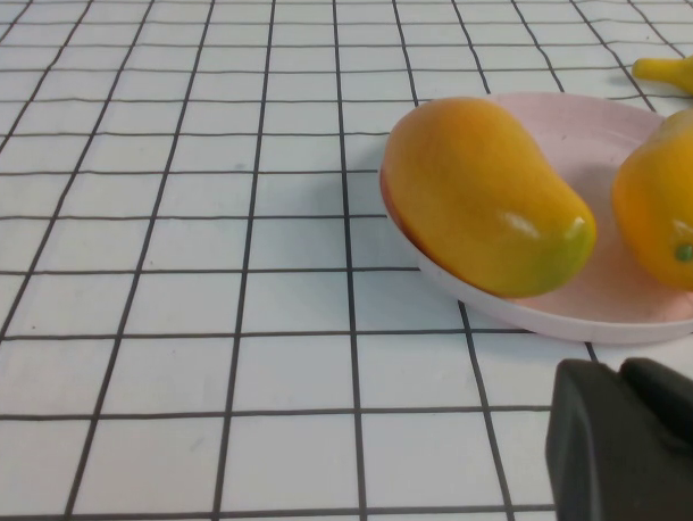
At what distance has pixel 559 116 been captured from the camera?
40.0cm

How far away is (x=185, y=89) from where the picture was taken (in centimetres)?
44.5

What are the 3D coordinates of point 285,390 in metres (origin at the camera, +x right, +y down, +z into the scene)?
(-0.023, 0.050, 0.265)

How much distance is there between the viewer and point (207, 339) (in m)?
0.28

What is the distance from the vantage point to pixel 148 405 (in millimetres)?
259

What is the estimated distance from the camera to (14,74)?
45.8cm

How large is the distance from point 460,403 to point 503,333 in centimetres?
4.2

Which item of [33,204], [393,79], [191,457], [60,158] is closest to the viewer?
[191,457]

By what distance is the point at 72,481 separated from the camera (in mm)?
236

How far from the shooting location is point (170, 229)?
33.9 cm

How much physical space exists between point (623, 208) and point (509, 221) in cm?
6.4

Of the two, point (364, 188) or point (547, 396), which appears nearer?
point (547, 396)

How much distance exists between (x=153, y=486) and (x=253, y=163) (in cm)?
19.9

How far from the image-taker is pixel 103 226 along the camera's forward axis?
340mm

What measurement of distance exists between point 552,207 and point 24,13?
46.3cm

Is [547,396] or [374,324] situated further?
[374,324]

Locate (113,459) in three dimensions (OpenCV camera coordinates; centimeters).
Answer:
(-8.2, 7.0, 24.3)

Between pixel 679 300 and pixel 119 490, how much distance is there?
236 millimetres

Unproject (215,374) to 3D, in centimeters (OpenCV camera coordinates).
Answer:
(-5.2, 4.5, 27.0)

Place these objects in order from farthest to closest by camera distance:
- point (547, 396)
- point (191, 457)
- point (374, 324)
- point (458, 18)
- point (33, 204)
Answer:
point (458, 18) > point (33, 204) > point (374, 324) > point (547, 396) > point (191, 457)

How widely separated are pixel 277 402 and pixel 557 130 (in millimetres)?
241

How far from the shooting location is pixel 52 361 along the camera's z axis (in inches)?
10.85

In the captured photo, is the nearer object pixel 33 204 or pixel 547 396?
pixel 547 396
